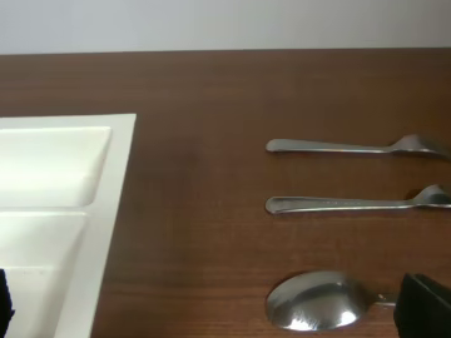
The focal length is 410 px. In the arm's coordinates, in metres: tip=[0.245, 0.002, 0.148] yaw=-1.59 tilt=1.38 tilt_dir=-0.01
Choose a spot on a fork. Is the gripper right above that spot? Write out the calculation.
Fork: pixel (441, 195)
Spot straight below the gripper: below the picture
Error right in the picture ≈ 0.197 m
Error up in the picture ≈ 0.195 m
Picture right, in the arm's axes = (cos(yaw), sin(yaw)) = (cos(-1.59), sin(-1.59)) = (-0.019, -1.000)
Picture up, in the arm's axes = (-sin(yaw), cos(yaw)) = (1.000, -0.019)
Move = error right · picture right + error up · picture up = 0.197 · (-0.019, -1.000) + 0.195 · (1.000, -0.019) = (0.191, -0.201) m
New position = tip + move = (0.245, 0.002) + (0.191, -0.201) = (0.436, -0.199) m
Length of the move = √(0.191² + (-0.201)²) = 0.277 m
Lined up (within 0.02 m)? 0.277 ≥ 0.02, so no
